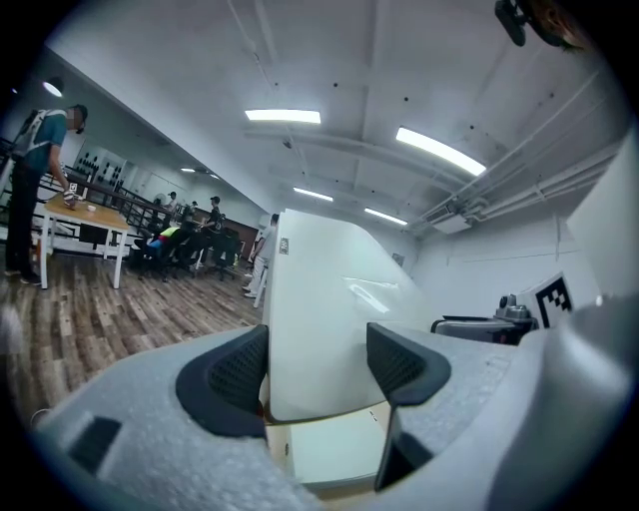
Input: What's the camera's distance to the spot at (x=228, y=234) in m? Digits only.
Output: 2.82
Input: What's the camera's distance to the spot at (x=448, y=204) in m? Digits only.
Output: 2.56
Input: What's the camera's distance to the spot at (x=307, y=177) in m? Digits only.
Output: 4.04
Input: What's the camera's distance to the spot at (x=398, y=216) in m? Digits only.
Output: 4.25
